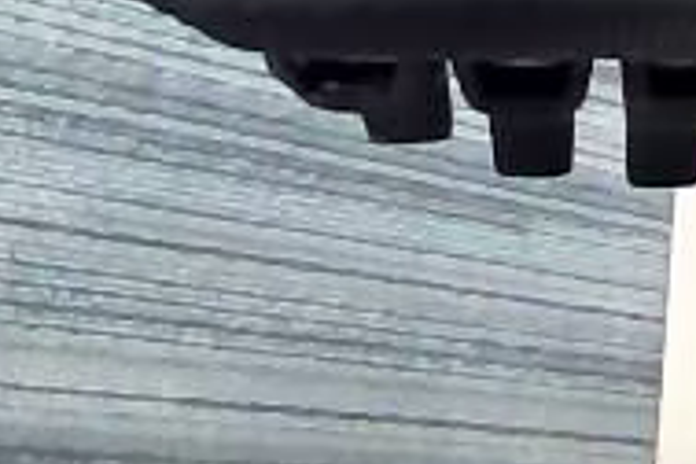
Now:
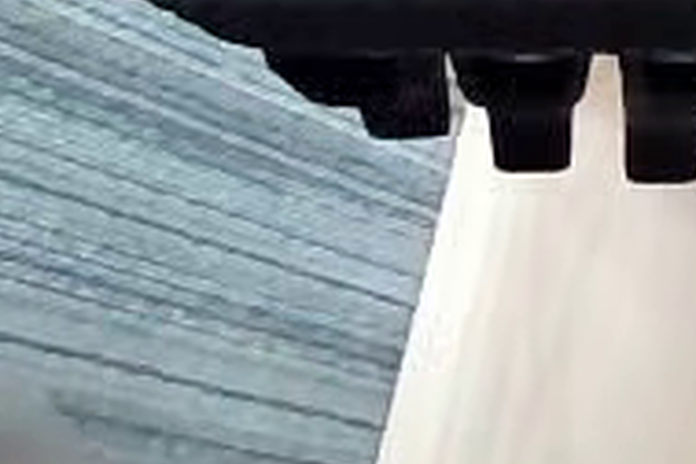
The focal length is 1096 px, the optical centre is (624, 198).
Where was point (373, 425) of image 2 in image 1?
[646, 441]
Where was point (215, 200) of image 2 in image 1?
[471, 250]
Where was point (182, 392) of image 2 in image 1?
[473, 437]
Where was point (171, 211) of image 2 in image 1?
[434, 268]
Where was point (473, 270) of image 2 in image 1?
out of view
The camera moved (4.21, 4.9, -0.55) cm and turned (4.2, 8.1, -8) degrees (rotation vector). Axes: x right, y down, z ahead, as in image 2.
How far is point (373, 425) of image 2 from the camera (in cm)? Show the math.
Match in image 1: (646, 441)
Lens distortion: small
Without the rotation = (646, 441) rotated by (-4.2, -8.1, 8) degrees = (449, 519)
Shift in y = 519 - 425 = 94 px
Pixels from centre = 519 - 198 = 321 px
Depth = (focal length × move down - pixels from centre × move ahead) / shift = (1096 × 4.9 - 321 × (-0.55)) / 94 = (5370.4 - (-176.55)) / 94 = 5546.95 / 94 = 59.0 cm
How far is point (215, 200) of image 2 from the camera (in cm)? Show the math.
Match in image 1: (471, 250)
Lens distortion: small
Without the rotation = (471, 250) rotated by (-4.2, -8.1, 8) degrees = (296, 300)
Shift in y = 300 - 200 = 100 px
Pixels from centre = 300 - 198 = 102 px
Depth = (focal length × move down - pixels from centre × move ahead) / shift = (1096 × 4.9 - 102 × (-0.55)) / 100 = (5370.4 - (-56.1)) / 100 = 5426.5 / 100 = 54.3 cm
